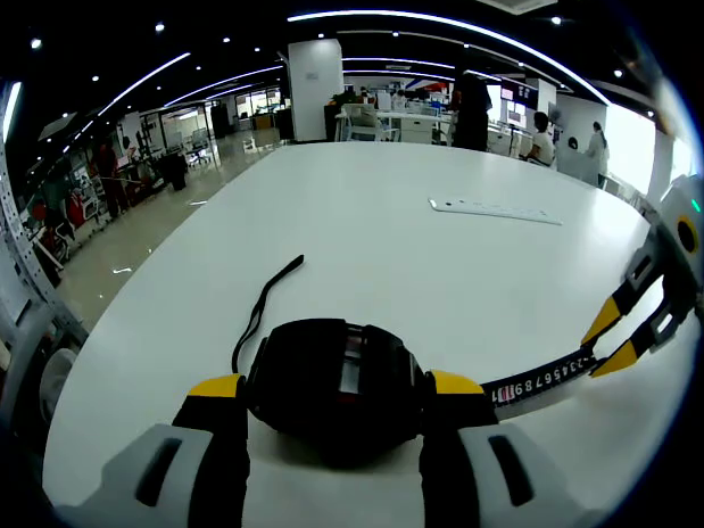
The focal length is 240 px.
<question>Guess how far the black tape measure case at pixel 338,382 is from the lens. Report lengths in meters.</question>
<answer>~0.075 m.</answer>
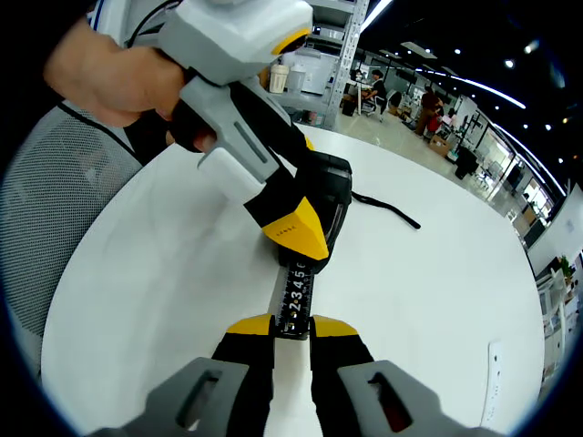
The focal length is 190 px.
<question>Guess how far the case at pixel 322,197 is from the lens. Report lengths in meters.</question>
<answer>~0.127 m.</answer>
